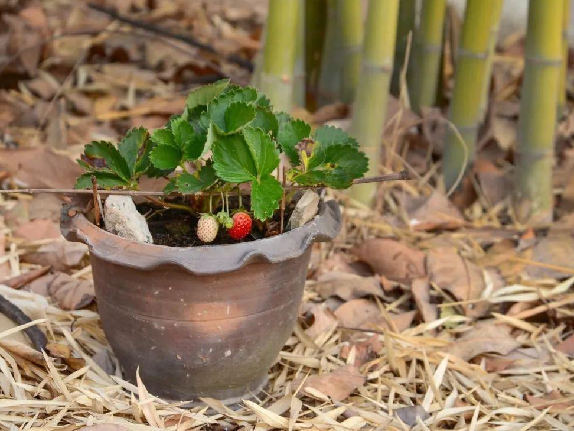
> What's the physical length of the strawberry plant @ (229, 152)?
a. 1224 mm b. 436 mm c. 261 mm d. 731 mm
c.
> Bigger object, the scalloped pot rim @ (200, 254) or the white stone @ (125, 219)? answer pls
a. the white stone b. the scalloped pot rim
b.
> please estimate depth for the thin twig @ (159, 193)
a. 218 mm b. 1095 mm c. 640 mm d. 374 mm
b.
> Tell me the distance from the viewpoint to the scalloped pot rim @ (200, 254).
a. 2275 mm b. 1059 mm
b.
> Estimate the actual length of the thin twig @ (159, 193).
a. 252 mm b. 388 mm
b.
